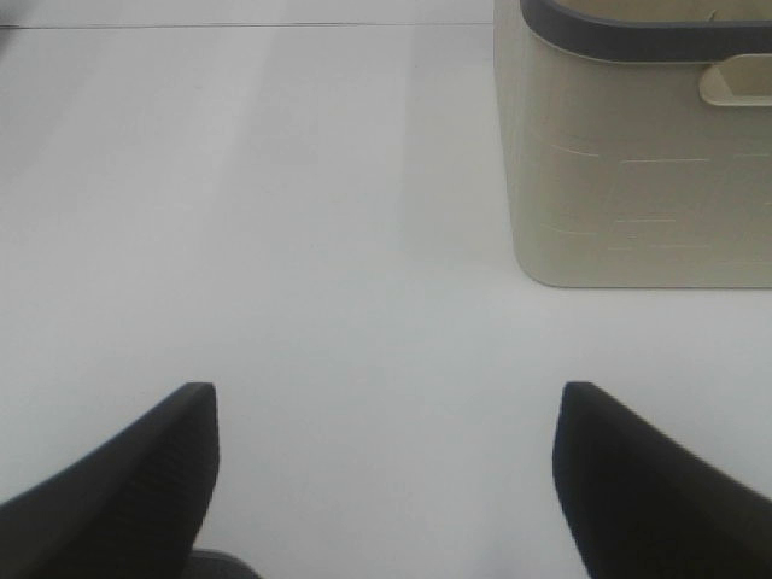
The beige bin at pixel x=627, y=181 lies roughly 285 millimetres from the fingertips.
